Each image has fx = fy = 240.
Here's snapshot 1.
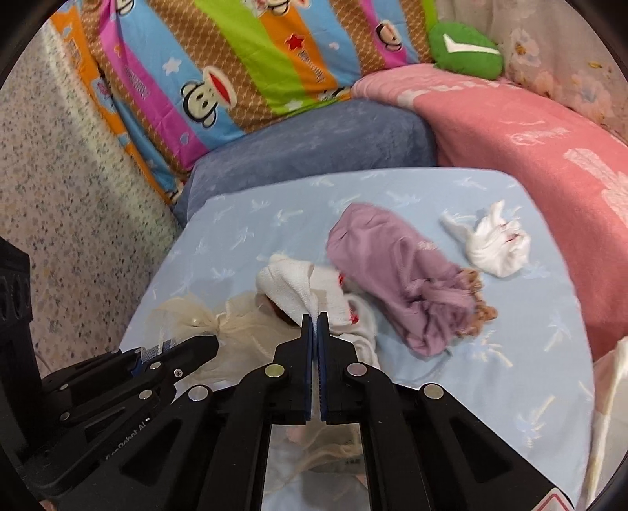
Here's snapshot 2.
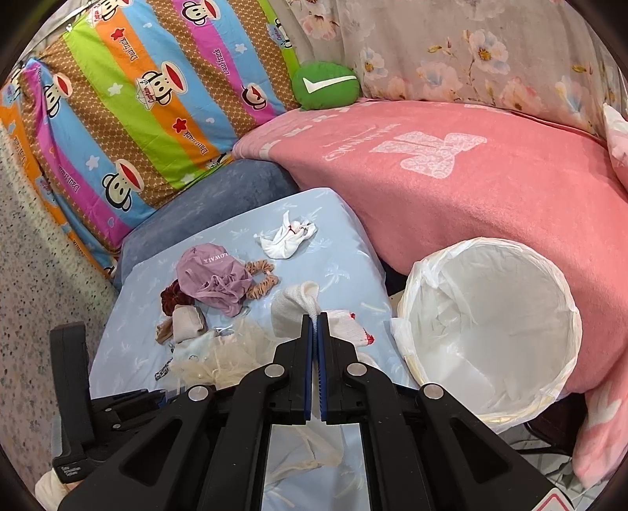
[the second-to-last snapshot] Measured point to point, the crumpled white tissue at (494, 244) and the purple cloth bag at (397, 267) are 15.1 cm apart.
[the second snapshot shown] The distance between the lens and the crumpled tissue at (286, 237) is 42.3 cm.
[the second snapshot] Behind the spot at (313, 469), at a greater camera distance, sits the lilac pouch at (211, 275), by 16.8 cm.
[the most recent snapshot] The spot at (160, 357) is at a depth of 33.1 cm.
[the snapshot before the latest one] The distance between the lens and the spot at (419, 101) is 51.8 cm.
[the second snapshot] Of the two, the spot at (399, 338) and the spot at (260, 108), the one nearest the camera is the spot at (399, 338).
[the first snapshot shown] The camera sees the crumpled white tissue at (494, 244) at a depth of 21.8 cm.
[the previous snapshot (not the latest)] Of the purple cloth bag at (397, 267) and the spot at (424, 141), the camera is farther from the spot at (424, 141).
